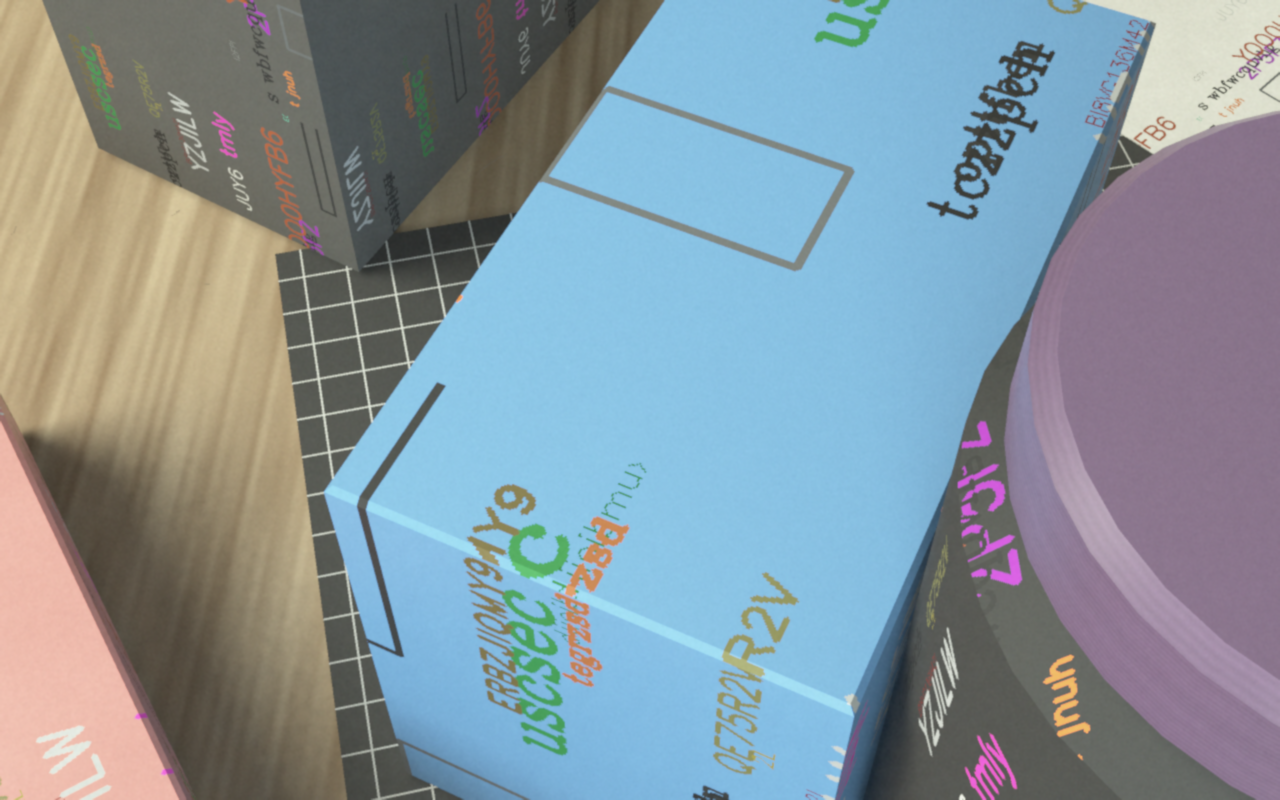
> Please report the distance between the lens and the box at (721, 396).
Around 19.5 cm
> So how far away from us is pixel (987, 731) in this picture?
Around 15.1 cm
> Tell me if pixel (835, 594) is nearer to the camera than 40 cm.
Yes
